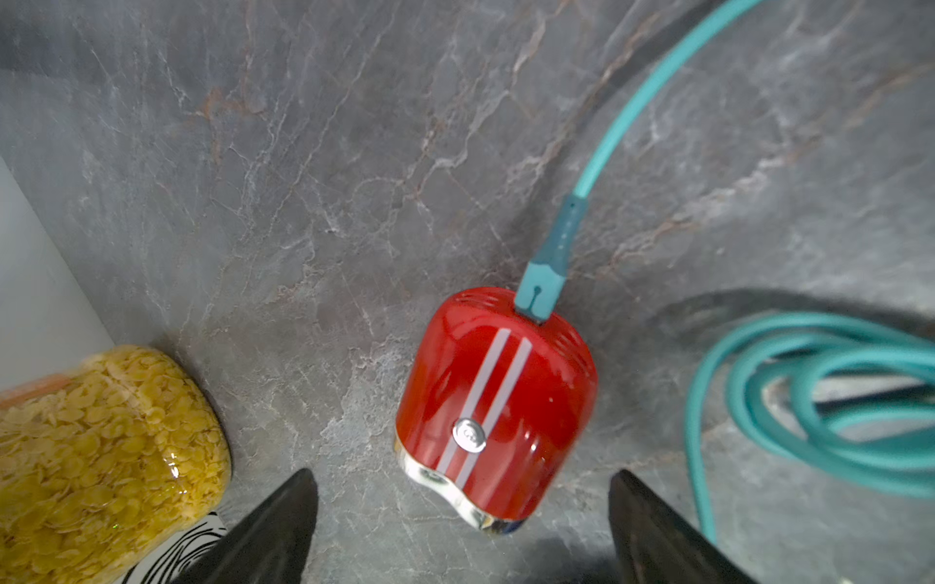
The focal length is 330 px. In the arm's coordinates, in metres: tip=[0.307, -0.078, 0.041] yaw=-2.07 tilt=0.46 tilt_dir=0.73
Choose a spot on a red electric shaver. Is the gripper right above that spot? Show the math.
Red electric shaver: at (493, 410)
Where the gripper would land: (468, 473)
Gap right in the image ≈ 0.006 m
Gap up in the image ≈ 0.022 m
Image right, in the arm's axes = (cos(yaw), sin(yaw)) = (cos(-2.07), sin(-2.07)) = (-0.479, -0.878)
Image up, in the arm's axes = (-sin(yaw), cos(yaw)) = (0.878, -0.479)
Move = gap right × image right + gap up × image up = 0.006 × (-0.479, -0.878) + 0.022 × (0.878, -0.479) = (0.016, -0.016) m
New position = tip + move = (0.307, -0.078) + (0.016, -0.016) = (0.323, -0.094) m
Length of the move = √(0.016² + (-0.016)²) = 0.023 m
Lined up (within 0.02 m)? 0.023 ≥ 0.02, so no
